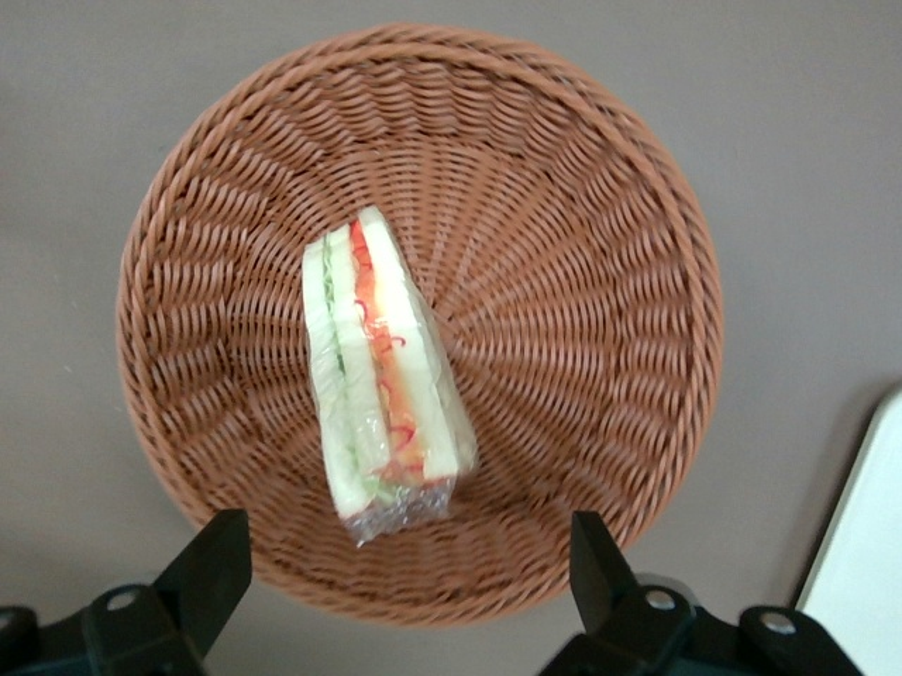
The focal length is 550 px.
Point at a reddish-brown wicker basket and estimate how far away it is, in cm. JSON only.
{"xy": [579, 266], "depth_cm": 30.1}
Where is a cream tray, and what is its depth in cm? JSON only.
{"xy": [863, 564], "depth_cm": 33.9}
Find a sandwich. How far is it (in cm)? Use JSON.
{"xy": [379, 375], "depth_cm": 22.0}
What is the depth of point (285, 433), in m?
0.313
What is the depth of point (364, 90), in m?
0.263
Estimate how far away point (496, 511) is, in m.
0.319
